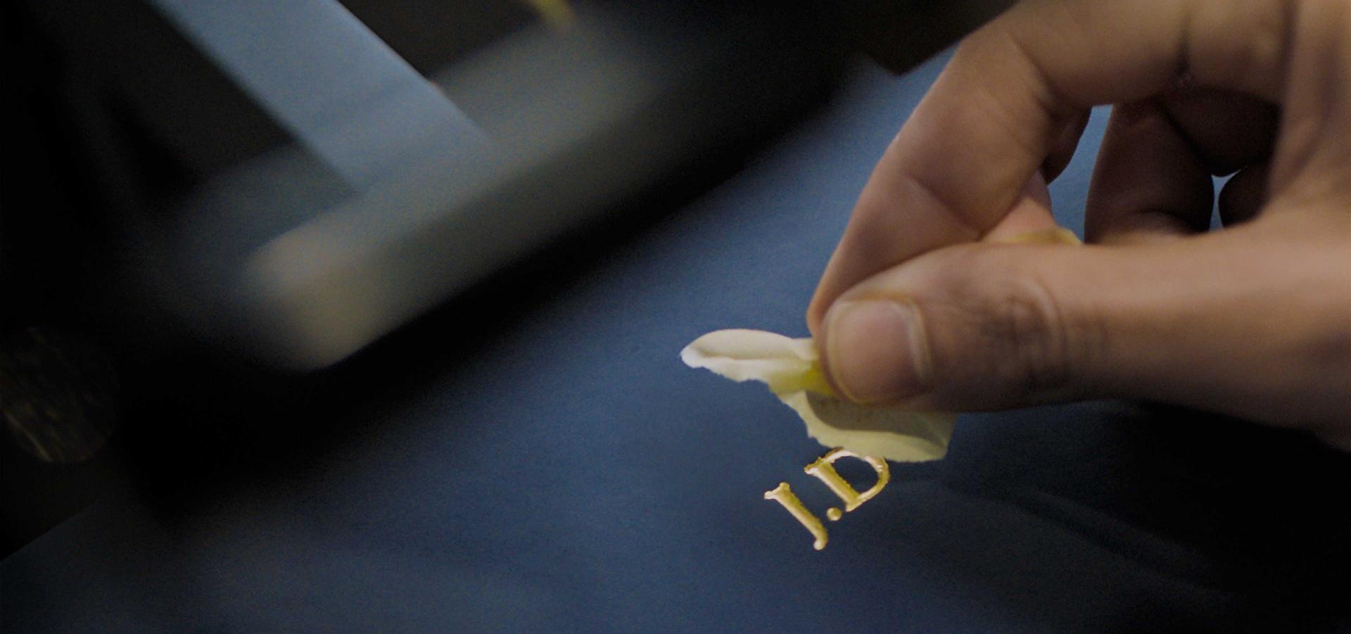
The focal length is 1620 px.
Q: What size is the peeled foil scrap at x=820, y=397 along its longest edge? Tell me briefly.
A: Estimated 0.041 m.
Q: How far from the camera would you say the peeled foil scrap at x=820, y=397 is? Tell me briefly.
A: About 0.249 m.
